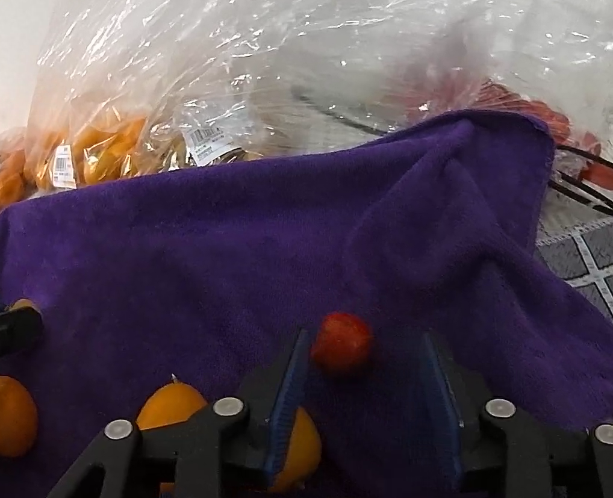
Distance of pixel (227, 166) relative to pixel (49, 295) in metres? 0.144 meters.
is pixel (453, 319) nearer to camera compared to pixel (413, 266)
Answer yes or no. Yes.
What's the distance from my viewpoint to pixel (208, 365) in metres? 0.148 meters.
